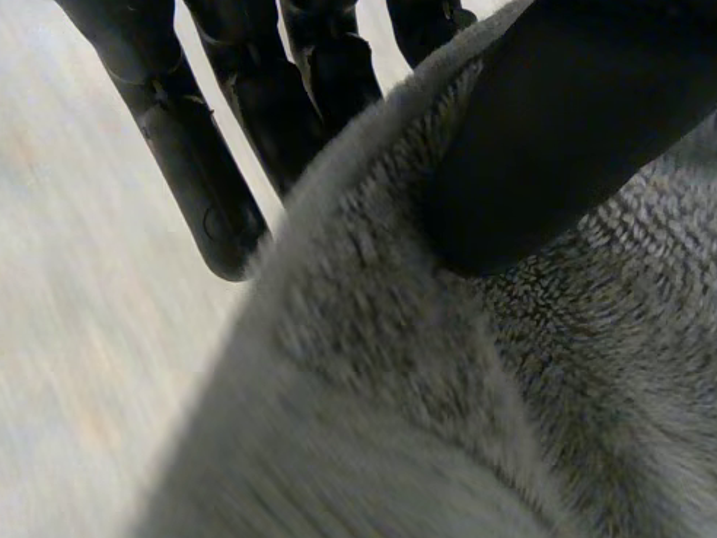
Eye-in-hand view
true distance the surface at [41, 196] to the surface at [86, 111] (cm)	9
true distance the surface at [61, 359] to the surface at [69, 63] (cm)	27
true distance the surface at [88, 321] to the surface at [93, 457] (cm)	13
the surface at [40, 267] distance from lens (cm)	54
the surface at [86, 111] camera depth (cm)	54
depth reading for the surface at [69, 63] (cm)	54
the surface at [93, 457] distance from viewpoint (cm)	55
